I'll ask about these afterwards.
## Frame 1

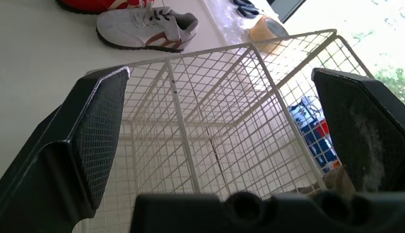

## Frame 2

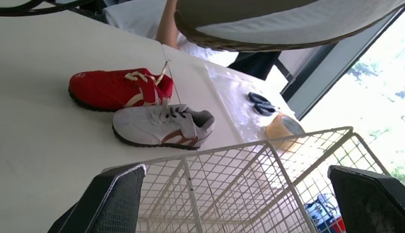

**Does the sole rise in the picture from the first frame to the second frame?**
no

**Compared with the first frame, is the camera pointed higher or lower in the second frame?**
higher

